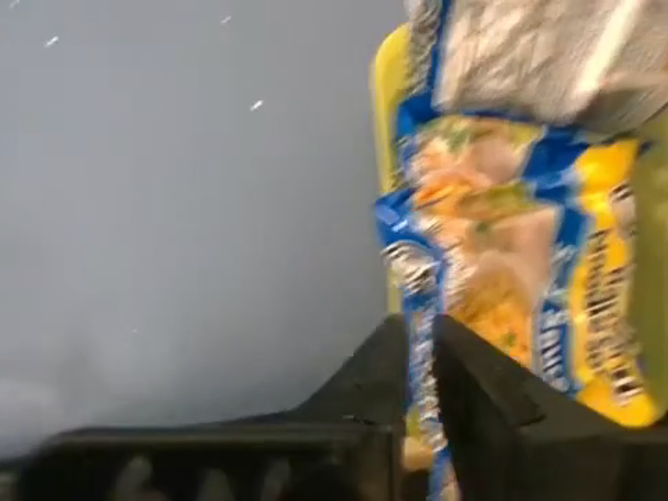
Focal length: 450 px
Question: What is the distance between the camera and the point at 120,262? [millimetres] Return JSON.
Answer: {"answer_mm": 252}

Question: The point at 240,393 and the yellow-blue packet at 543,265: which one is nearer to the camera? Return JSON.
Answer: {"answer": "yellow-blue packet at 543,265"}

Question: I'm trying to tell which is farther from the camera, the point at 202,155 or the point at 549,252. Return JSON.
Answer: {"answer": "point at 202,155"}

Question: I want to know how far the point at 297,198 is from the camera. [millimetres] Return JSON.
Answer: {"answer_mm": 242}

